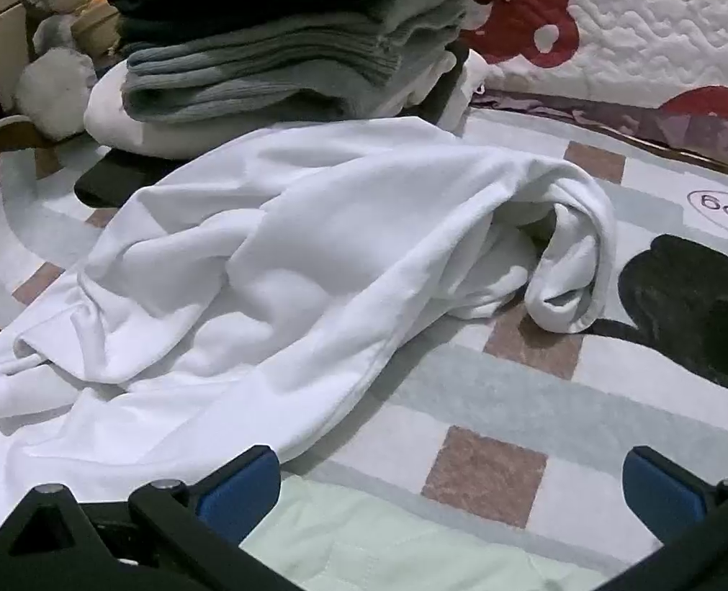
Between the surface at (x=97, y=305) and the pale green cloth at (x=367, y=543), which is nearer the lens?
The pale green cloth at (x=367, y=543).
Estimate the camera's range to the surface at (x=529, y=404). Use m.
0.343 meters.
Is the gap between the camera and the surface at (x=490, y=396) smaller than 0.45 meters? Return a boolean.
True
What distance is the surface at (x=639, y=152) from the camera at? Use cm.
56.7 centimeters.
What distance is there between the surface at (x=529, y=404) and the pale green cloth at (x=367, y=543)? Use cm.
14.2 centimeters.
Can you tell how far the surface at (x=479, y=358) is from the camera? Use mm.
372 millimeters.
